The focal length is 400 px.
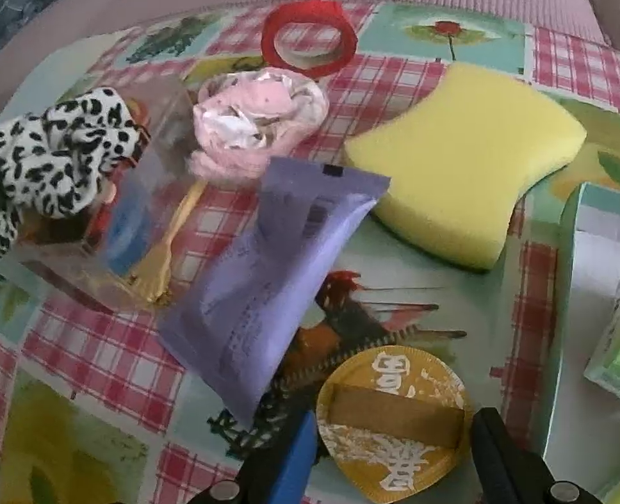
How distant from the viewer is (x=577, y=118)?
0.601 feet

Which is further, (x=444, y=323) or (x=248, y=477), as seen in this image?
(x=444, y=323)

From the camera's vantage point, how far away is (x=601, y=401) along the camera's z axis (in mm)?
107

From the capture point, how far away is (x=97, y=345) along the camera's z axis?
173mm

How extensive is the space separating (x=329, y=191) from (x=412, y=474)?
4.05 inches

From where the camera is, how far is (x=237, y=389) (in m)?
0.133

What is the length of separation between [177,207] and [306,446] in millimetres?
143

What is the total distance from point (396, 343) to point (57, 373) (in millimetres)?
173

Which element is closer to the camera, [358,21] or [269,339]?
[269,339]

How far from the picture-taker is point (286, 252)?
14.7cm

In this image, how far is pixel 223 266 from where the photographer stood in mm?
160

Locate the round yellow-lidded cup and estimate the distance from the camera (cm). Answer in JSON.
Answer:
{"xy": [393, 422], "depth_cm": 10.8}

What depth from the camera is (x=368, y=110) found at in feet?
0.689

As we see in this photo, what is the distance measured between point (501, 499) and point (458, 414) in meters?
0.041

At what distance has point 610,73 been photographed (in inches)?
7.84

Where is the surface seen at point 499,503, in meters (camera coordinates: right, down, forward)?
(0.041, 0.056, 0.067)

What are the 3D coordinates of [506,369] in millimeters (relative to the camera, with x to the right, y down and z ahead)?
(72, 43, 127)

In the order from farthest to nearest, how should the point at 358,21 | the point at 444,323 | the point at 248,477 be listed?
the point at 358,21 > the point at 444,323 > the point at 248,477
